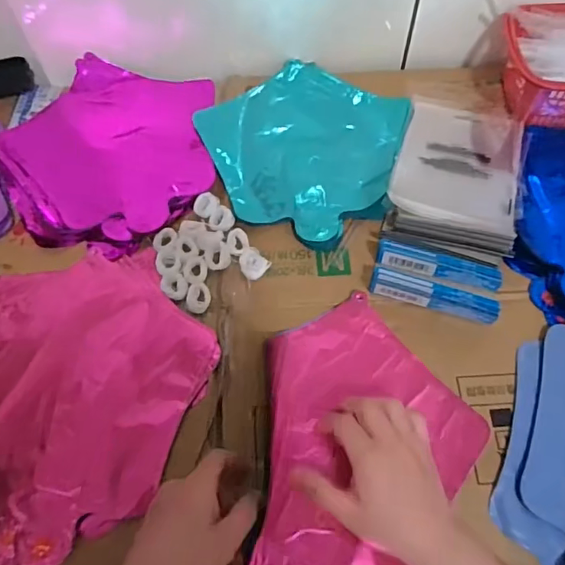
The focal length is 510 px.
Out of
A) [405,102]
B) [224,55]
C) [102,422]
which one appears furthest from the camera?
[224,55]

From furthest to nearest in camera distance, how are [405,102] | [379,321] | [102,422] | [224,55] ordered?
[224,55]
[405,102]
[379,321]
[102,422]

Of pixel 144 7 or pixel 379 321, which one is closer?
pixel 379 321

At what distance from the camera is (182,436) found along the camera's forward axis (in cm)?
43.5

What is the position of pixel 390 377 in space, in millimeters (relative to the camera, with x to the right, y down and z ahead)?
(96, 85, 454)

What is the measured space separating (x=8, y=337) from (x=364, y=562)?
36.4 cm

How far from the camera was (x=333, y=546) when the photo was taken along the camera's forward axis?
39.7cm

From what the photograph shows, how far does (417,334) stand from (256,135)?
284mm

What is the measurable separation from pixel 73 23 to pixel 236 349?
0.435m

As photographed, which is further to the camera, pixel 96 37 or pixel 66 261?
pixel 96 37

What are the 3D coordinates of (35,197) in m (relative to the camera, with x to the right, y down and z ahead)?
(-0.270, -0.092, 0.558)

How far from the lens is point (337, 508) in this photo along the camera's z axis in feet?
1.173

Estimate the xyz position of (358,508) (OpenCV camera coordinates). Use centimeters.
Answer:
(5.3, 15.8, 35.7)

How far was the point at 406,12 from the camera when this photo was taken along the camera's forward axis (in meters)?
0.612

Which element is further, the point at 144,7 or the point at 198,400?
the point at 144,7

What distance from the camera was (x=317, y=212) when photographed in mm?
532

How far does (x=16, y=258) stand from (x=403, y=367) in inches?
15.80

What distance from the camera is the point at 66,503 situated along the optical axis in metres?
0.406

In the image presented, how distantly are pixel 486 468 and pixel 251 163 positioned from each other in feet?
1.231

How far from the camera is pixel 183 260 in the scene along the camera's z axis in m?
0.506

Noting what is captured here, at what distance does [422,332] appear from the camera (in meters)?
0.470

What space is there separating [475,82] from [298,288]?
371 millimetres

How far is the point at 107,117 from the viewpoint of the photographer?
0.625 m
